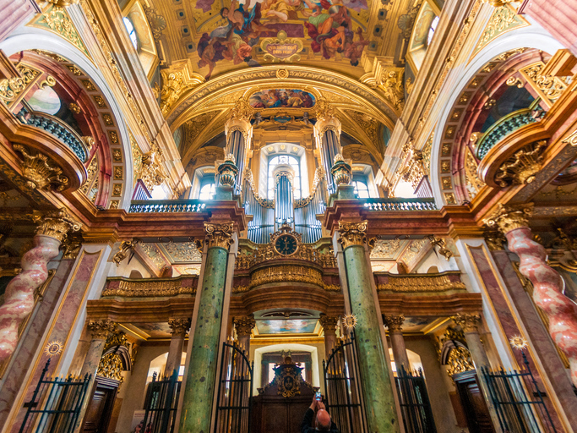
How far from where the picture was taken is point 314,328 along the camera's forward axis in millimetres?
10384

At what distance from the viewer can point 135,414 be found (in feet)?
27.5

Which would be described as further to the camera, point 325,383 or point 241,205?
point 241,205

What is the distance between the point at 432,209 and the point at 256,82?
990cm

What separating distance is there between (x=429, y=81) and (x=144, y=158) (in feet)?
33.1

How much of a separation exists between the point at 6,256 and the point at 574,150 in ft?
45.5

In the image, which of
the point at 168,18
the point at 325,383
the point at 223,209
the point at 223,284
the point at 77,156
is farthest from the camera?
the point at 168,18

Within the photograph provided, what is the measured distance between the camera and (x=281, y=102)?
16.1m

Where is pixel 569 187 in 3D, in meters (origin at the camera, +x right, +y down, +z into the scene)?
(6.88, -0.71, 7.51)

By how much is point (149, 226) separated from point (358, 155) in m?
11.5

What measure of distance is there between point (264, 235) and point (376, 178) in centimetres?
705

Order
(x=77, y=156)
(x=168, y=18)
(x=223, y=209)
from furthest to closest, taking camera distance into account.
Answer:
1. (x=168, y=18)
2. (x=223, y=209)
3. (x=77, y=156)

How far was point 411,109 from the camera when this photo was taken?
450 inches

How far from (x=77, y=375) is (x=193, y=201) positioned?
531cm

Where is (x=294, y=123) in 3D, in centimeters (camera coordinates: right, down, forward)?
(33, -520, 1711)

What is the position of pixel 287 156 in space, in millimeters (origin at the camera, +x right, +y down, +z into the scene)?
(-51, -3356, 17141)

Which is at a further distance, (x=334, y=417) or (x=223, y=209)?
(x=223, y=209)

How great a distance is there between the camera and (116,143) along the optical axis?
9579 millimetres

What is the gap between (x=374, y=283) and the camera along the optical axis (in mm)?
8031

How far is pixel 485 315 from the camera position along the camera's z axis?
7.64 metres

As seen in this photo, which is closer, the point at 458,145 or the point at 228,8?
the point at 458,145

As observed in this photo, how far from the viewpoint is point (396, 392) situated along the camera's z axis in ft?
21.1

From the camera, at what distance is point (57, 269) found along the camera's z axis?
8.17 metres
